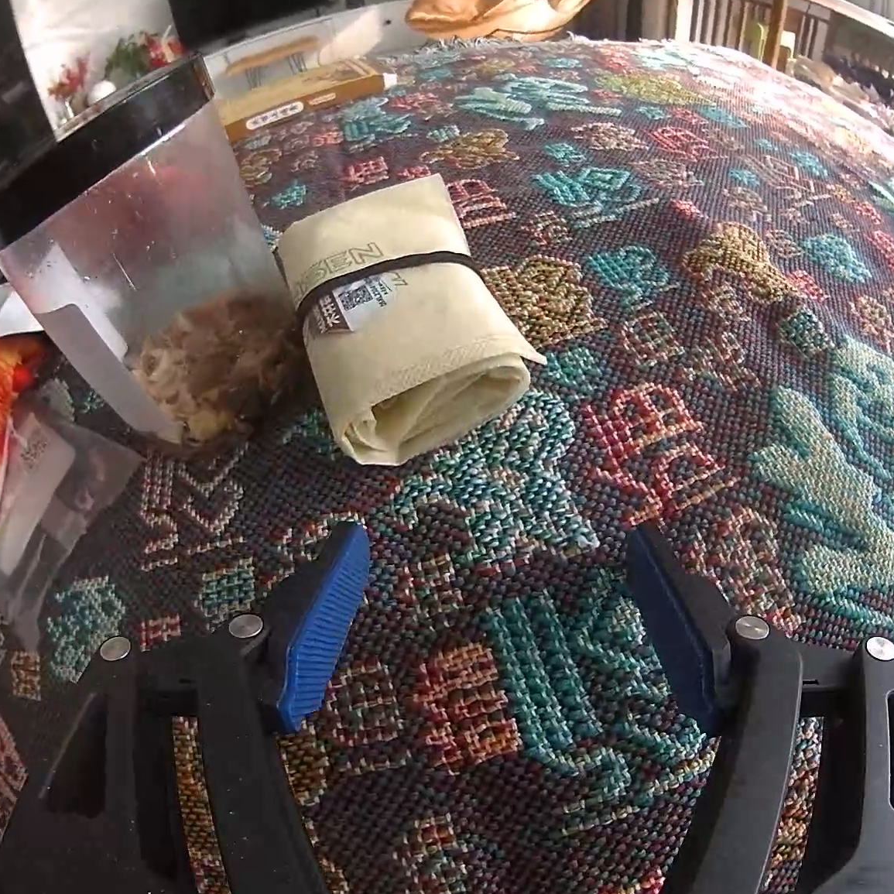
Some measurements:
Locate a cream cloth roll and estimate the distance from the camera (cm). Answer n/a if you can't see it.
[407, 328], 13.0 cm
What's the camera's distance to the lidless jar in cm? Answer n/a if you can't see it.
n/a
